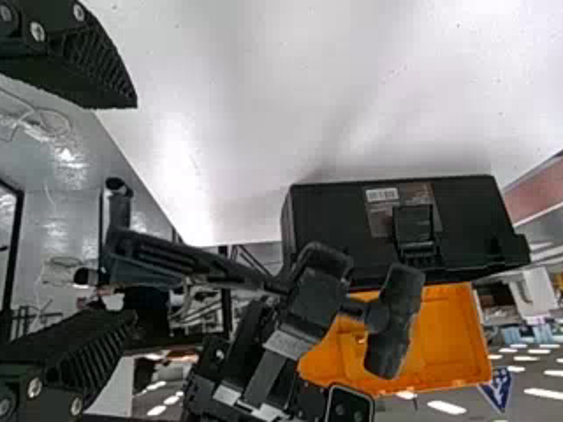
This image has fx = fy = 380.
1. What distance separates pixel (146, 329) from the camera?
212.0 centimeters.
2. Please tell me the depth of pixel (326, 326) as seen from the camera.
22.2 centimeters.
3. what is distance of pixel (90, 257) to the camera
364.4 centimeters.
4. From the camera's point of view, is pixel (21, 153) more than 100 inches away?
No.
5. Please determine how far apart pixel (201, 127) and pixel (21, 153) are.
181.9 centimeters.
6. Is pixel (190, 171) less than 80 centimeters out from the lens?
Yes.
